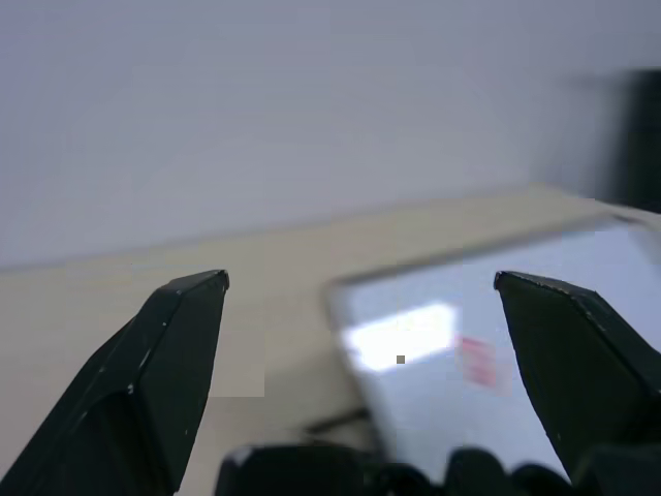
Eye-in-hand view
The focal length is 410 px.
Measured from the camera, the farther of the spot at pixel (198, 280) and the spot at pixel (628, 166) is the spot at pixel (628, 166).
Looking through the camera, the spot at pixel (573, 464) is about 7cm away.
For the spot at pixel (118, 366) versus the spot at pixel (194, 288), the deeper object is the spot at pixel (194, 288).
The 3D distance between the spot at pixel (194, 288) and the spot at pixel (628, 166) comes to 104cm.
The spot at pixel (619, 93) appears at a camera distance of 81cm.
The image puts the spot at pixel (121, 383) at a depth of 6cm.
